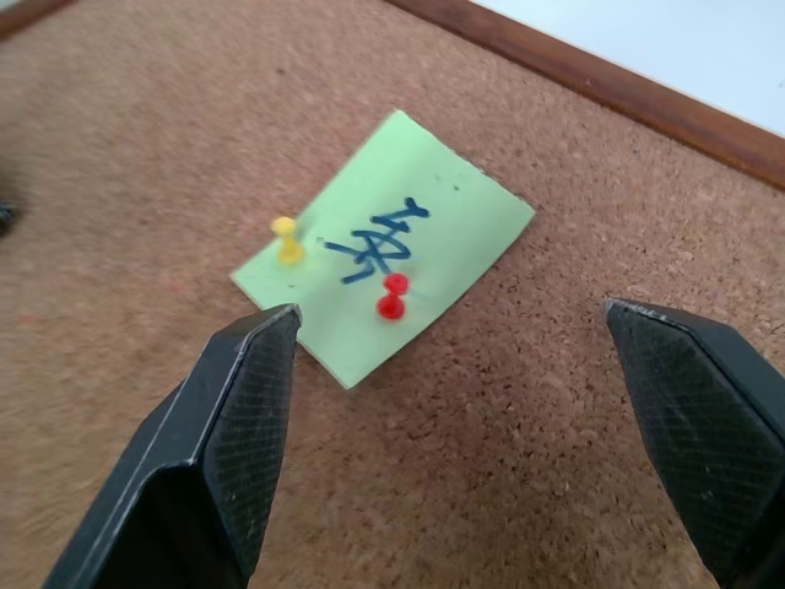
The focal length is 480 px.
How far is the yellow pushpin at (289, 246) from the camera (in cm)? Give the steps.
Physical size ≈ 1.4 cm
Edge pixels: (283, 218), (293, 264)
Apparent size = √((293 - 283)² + (264 - 218)²) = 47 px
Depth = focal length × physical size / apparent size = 480 × 1.4 / 47 = 14.3 cm
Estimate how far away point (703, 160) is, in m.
0.146
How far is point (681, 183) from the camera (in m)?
0.143
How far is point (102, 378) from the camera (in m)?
0.125
